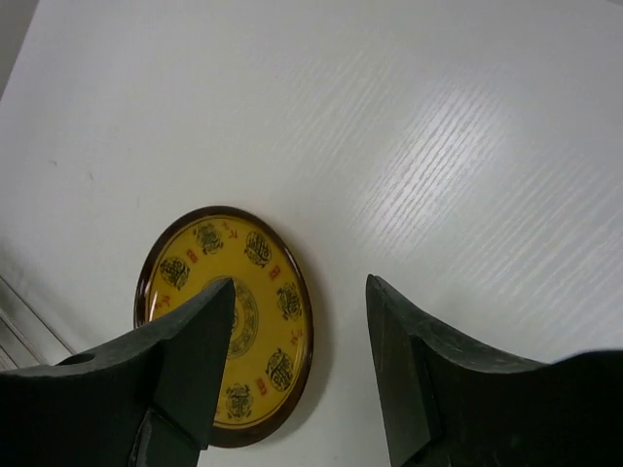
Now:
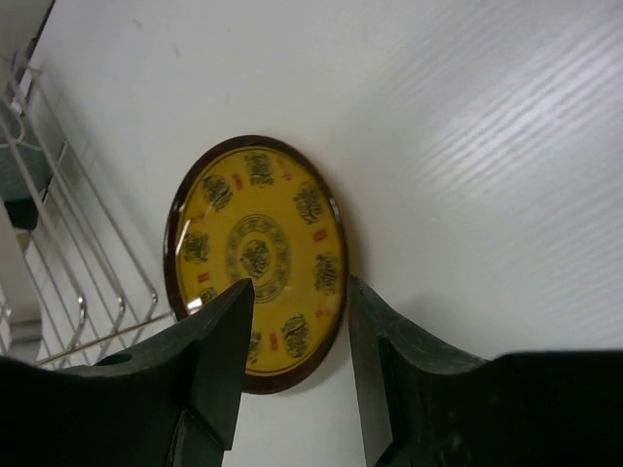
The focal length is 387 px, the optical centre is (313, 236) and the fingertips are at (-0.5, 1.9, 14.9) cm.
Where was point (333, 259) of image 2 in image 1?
[291, 286]
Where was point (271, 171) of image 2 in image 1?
[218, 236]
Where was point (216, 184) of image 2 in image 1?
[173, 265]
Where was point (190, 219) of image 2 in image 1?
[154, 304]
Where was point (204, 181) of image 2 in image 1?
[162, 265]
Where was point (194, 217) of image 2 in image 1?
[158, 302]
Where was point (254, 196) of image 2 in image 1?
[209, 263]
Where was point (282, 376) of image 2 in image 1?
[270, 419]
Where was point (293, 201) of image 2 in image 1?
[244, 254]
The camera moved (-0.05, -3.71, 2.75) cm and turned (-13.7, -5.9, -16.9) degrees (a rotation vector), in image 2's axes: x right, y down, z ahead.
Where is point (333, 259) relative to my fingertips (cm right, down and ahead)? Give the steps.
Same point in image 1: (291, 286)
Lens distortion: small
Corrected for the turn = (291, 286) rotated by (13.7, 5.9, 16.9) degrees = (331, 192)
Disparity in y = 192 - 259 = -67 px
Pixels from centre = 192 - 236 = -44 px
Depth = (focal length × move down - pixels from centre × move ahead) / disparity = (387 × (-3.71) - (-44) × 2.75) / (-67) = (-1435.77 - (-121)) / (-67) = -1314.77 / (-67) = 19.6 cm
Right of the camera = (x - centre x) × depth / focal length = (333 - 313) × 19.6 / 387 = 1.0 cm
Down from the camera = (y - centre y) × depth / focal length = (259 - 236) × 19.6 / 387 = 1.2 cm
From the fingertips = (right, down, depth) - fingertips = (1.0, 1.2, 19.6) - (-0.5, 1.9, 14.9) = (1.5, -0.7, 4.7) cm
Between the fingers? no
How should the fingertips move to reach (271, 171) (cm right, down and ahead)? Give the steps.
Same point in image 1: (218, 236)
Lens distortion: small
Corrected for the turn = (218, 236) rotated by (13.7, 5.9, 16.9) degrees = (274, 121)
Disparity in y = 121 - 171 = -50 px
Pixels from centre = 121 - 236 = -115 px
Depth = (focal length × move down - pixels from centre × move ahead) / disparity = (387 × (-3.71) - (-115) × 2.75) / (-50) = (-1435.77 - (-316.25)) / (-50) = -1119.52 / (-50) = 22.4 cm
Right of the camera = (x - centre x) × depth / focal length = (271 - 313) × 22.4 / 387 = -2.4 cm
Down from the camera = (y - centre y) × depth / focal length = (171 - 236) × 22.4 / 387 = -3.8 cm
From the fingertips = (right, down, depth) - fingertips = (-2.4, -3.8, 22.4) - (-0.5, 1.9, 14.9) = (-1.9, -5.7, 7.5) cm
Between the fingers? no
